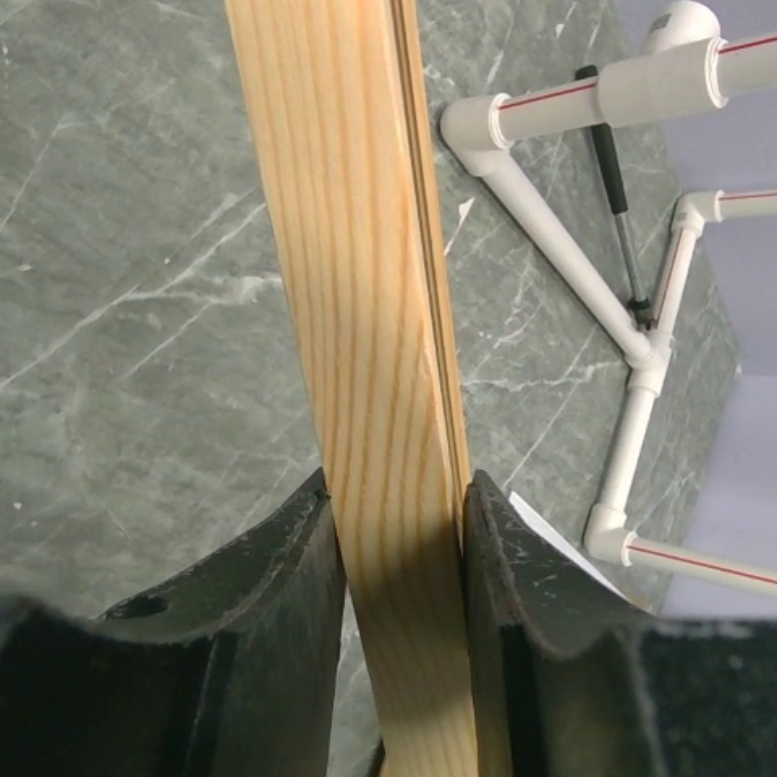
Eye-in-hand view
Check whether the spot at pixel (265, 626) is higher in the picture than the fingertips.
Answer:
no
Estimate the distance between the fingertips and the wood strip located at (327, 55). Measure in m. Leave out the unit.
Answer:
0.084
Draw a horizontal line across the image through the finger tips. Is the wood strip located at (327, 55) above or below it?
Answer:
above
